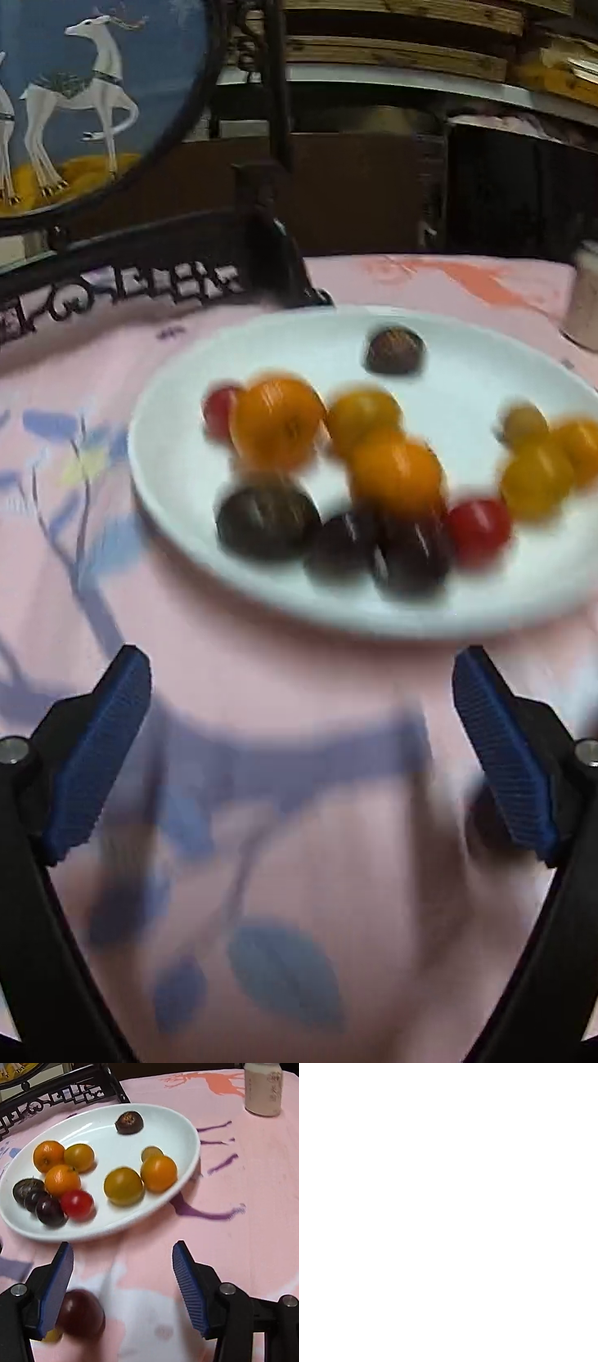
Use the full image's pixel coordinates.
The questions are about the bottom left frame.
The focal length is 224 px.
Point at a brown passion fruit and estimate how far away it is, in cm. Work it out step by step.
Position in the image: (128, 1123)
Endpoints: (115, 1126), (142, 1119)
Apparent span = √((142 − 115)² + (1126 − 1119)²) = 28 px
True span ≈ 4.1 cm
Depth = focal length × true span / apparent span = 224 × 4.1 / 28 = 32.8 cm
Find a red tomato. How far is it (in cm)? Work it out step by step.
Position in the image: (77, 1203)
Endpoints: (73, 1191), (82, 1222)
Apparent span = √((82 − 73)² + (1222 − 1191)²) = 32 px
True span ≈ 3.2 cm
Depth = focal length × true span / apparent span = 224 × 3.2 / 32 = 22.4 cm
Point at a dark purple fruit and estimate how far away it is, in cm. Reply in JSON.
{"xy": [81, 1312], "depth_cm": 13.0}
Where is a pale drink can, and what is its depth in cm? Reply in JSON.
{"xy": [263, 1085], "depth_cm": 25.5}
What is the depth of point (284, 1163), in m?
0.210
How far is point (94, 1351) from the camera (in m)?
0.133
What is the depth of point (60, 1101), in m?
0.450
